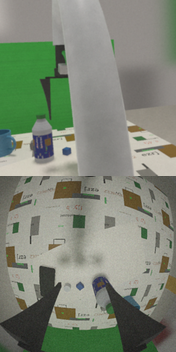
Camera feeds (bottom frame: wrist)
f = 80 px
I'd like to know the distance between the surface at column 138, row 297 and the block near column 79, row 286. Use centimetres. 33.4 centimetres
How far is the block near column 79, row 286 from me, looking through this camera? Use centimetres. 28.1 centimetres
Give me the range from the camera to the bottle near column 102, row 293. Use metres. 0.197 metres
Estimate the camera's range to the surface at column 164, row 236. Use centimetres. 29.2 centimetres
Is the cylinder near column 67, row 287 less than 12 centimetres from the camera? no
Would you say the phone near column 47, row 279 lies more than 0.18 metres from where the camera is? yes
